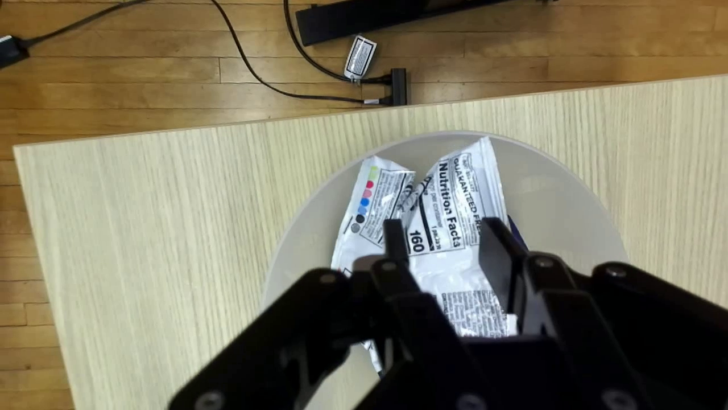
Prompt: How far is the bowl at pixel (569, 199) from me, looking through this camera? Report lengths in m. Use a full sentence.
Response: The bowl at pixel (569, 199) appears at a camera distance of 0.221 m.

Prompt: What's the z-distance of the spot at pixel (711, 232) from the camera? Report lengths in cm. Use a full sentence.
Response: Measured from the camera, the spot at pixel (711, 232) is 31.3 cm away.

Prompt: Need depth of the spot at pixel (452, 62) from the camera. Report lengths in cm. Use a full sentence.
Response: From the viewpoint of this photo, the spot at pixel (452, 62) is 98.6 cm away.

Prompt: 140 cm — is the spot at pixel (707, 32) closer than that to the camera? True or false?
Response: true

